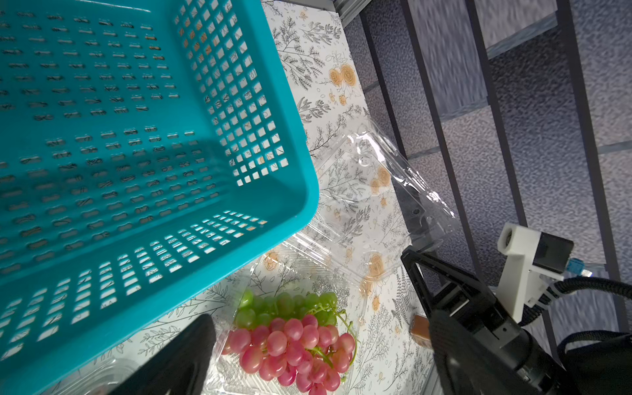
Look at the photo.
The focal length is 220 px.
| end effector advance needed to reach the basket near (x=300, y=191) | 11.1 cm. |
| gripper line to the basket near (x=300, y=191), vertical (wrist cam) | Up: 0.5 cm. |
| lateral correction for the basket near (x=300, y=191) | Left. |
